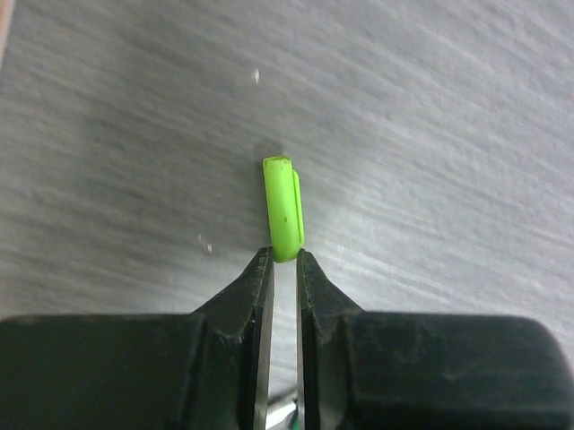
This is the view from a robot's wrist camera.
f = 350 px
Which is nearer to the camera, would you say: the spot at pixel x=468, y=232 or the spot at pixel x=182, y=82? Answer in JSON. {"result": "spot at pixel x=182, y=82"}
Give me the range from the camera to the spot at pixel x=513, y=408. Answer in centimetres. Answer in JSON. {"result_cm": 2.9}
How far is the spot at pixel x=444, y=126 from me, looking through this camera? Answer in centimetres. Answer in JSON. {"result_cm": 14.6}
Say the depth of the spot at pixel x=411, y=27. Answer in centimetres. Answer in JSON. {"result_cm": 13.0}
